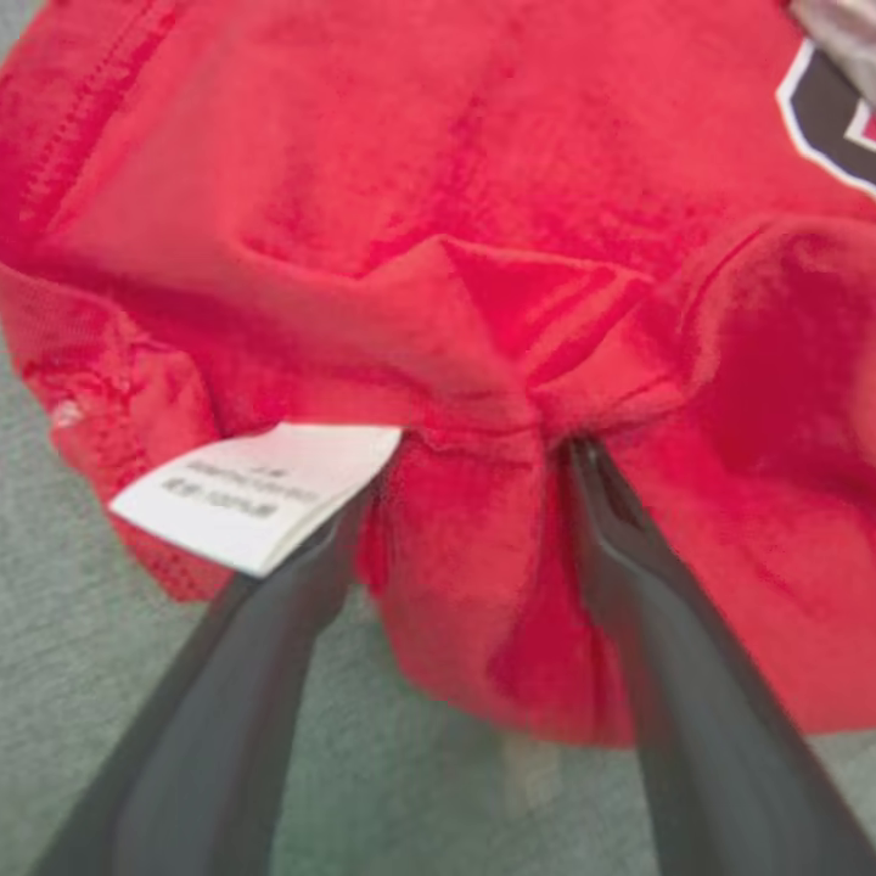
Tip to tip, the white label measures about 4 centimetres.
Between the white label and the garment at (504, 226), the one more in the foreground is the white label.
